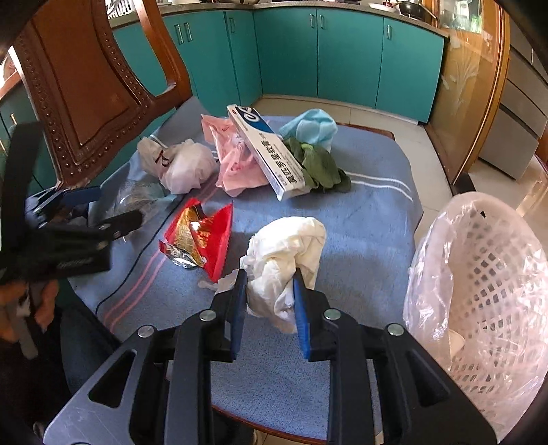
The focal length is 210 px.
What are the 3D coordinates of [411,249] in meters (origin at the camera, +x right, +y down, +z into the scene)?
(0.131, 0.026, 0.164)

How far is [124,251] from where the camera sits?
20.4cm

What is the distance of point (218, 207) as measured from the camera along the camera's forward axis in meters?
0.226

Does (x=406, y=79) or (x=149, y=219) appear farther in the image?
(x=406, y=79)

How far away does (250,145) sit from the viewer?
20.9cm

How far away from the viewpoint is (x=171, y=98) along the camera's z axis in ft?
1.009

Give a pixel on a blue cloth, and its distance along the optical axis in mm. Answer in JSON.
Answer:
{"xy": [370, 212], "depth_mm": 197}

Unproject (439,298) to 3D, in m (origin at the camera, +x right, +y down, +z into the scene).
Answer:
(0.105, 0.048, 0.093)

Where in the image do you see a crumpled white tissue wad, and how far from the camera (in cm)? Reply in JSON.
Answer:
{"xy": [284, 249], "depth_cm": 11.1}

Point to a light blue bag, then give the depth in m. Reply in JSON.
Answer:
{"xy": [312, 127], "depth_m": 0.213}

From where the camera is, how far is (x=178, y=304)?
6.40 inches

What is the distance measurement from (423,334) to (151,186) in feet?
0.999

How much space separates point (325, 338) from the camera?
6.8cm

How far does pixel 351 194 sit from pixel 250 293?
0.520 feet

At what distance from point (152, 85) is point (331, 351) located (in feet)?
2.705

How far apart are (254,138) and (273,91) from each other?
1449 mm

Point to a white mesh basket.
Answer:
(486, 274)

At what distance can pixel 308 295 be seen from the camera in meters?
0.093

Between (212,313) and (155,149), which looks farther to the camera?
(155,149)

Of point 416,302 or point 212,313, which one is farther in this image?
point 416,302

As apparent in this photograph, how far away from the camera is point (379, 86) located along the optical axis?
3.439ft
